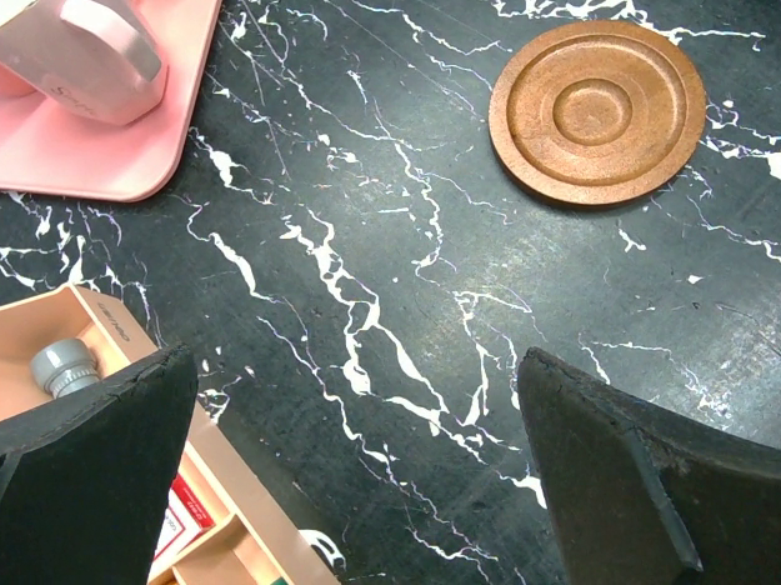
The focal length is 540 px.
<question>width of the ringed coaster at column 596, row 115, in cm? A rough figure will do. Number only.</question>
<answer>11</answer>
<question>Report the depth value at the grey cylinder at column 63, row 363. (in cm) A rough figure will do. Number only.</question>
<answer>31</answer>
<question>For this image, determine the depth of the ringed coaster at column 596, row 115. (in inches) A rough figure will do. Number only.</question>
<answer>11</answer>
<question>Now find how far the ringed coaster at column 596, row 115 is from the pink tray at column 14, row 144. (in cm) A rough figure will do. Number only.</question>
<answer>39</answer>
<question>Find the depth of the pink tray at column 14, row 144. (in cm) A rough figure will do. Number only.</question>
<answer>39</answer>
